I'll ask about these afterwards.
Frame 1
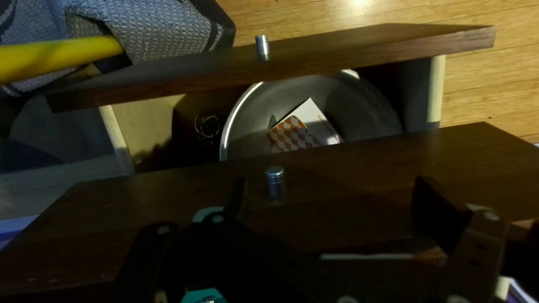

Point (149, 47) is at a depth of 38 inches.
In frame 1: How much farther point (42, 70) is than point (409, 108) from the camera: 12 inches.
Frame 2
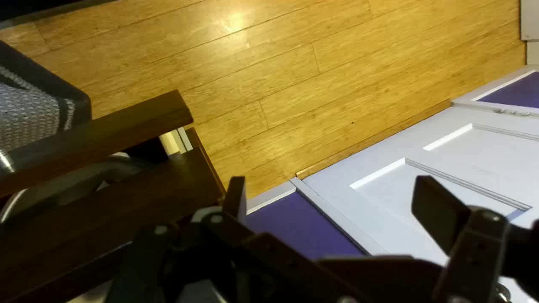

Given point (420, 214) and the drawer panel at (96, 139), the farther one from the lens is the drawer panel at (96, 139).
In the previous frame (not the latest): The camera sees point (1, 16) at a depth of 39 inches.
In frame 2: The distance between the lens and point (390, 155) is 58 inches.
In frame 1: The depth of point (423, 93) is 11 inches.
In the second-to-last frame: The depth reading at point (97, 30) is 35 inches.
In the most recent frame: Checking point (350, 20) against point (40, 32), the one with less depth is point (40, 32).
